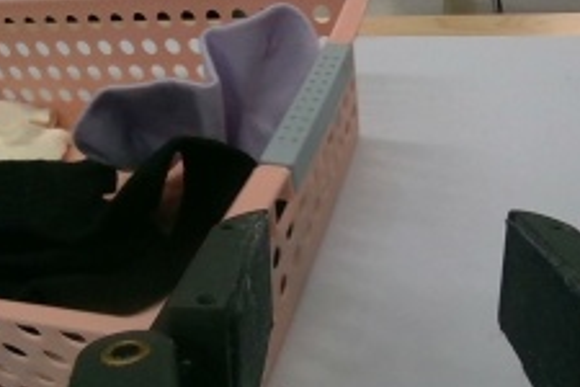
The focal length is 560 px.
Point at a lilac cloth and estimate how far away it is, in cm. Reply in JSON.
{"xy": [166, 117], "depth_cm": 24.4}
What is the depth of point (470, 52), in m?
0.37
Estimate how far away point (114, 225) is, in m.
0.22
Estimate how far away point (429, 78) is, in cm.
35.7
